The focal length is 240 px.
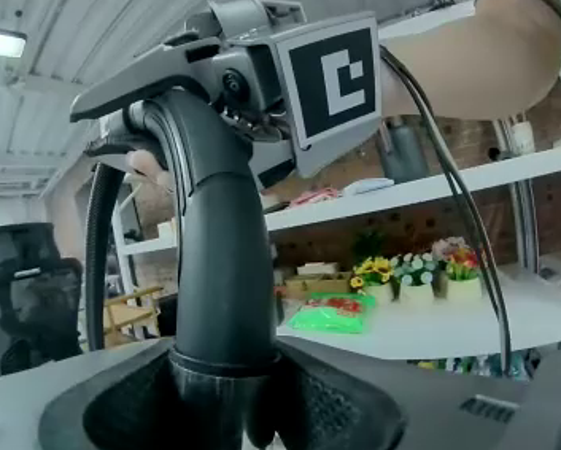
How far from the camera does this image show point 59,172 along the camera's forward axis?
9.277 ft

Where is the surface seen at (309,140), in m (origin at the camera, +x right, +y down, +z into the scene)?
(0.016, -0.043, 0.123)

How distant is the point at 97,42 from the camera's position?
1.401 metres

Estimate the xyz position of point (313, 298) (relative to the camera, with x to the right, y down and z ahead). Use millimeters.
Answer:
(160, 334, 1114)

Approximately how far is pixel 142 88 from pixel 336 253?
131.2 cm

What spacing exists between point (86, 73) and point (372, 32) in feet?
9.551

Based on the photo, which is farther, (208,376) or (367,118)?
(367,118)

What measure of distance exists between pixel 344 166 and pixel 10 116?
3618mm

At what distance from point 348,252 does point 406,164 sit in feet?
2.327

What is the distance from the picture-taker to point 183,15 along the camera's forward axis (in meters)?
1.541

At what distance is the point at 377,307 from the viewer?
89.7cm

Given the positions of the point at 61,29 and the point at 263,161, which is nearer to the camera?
the point at 263,161

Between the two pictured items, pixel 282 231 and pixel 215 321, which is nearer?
pixel 215 321

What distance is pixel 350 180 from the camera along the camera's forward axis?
130.3cm

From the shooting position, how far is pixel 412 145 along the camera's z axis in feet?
2.250

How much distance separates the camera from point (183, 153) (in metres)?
0.099

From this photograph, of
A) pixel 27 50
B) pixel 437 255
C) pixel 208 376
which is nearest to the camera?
pixel 208 376

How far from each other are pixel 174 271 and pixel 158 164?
2.037 m

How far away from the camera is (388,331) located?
72.7 cm

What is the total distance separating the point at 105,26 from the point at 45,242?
1.954 m

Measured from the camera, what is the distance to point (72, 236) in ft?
9.733

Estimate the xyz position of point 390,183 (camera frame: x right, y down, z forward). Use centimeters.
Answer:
(28.2, -10.3, 61.7)

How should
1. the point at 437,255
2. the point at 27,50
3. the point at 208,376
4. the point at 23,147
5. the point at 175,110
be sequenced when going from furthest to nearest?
the point at 23,147 → the point at 27,50 → the point at 437,255 → the point at 175,110 → the point at 208,376
